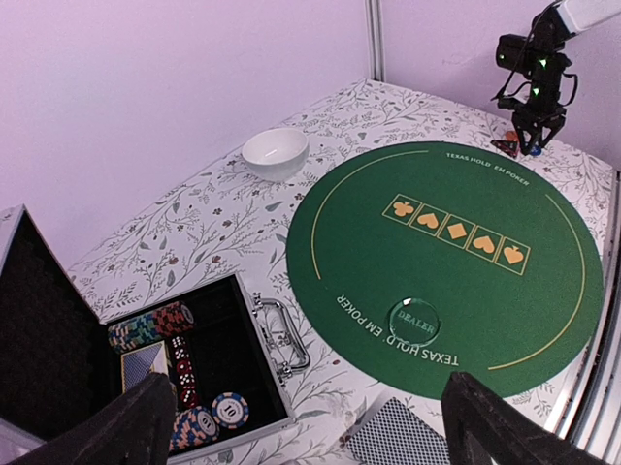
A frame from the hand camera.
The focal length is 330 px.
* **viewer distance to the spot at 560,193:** 461 mm
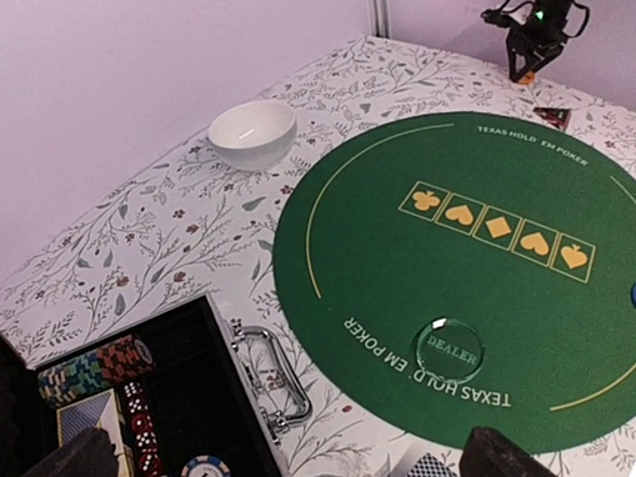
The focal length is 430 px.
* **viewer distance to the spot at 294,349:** 374 mm
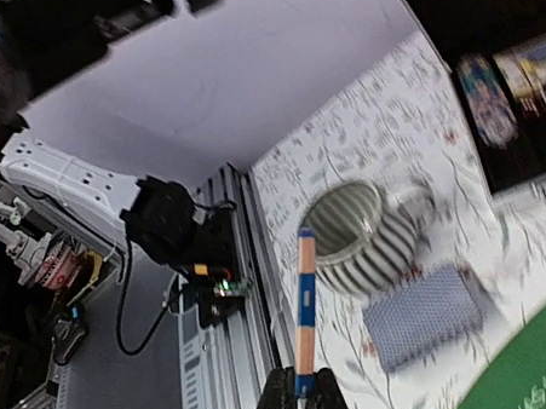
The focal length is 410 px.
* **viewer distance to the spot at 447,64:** 424 mm
